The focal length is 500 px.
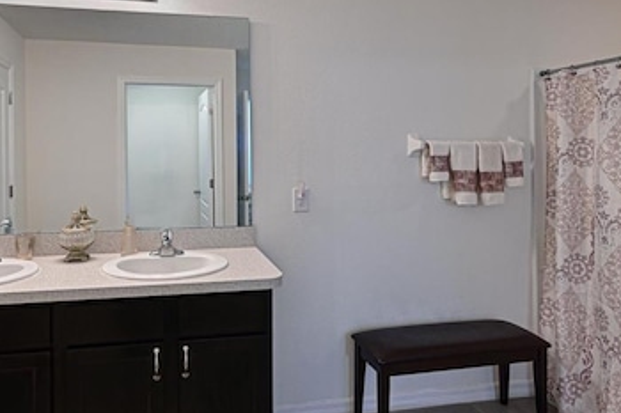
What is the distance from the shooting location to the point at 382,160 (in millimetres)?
2747

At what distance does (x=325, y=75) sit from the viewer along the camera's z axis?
8.54ft

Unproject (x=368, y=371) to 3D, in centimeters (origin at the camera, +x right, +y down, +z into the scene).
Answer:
(28, 87, 277)

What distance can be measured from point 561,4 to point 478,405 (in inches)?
91.4

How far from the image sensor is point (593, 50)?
3.13 metres

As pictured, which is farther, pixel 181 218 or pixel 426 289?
pixel 426 289

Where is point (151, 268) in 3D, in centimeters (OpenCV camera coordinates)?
(-72, 28, 220)

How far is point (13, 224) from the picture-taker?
216 centimetres

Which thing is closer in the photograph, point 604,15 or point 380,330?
point 380,330

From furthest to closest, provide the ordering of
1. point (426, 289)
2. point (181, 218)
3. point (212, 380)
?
point (426, 289) > point (181, 218) > point (212, 380)

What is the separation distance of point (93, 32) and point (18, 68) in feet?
1.23

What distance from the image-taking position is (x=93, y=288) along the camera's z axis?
1736mm

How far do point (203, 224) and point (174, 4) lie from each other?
109 centimetres

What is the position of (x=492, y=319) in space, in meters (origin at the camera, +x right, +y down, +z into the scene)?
(0.98, 0.62, 2.95)

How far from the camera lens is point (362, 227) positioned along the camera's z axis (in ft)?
8.99

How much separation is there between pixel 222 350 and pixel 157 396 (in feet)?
0.96

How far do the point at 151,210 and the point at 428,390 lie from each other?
180cm

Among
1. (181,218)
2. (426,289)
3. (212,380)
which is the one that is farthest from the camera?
(426,289)

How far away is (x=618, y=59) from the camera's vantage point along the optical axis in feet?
8.19

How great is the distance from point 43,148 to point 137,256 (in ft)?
2.19

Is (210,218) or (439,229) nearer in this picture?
(210,218)

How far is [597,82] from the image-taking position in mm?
2597

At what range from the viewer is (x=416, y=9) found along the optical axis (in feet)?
9.00
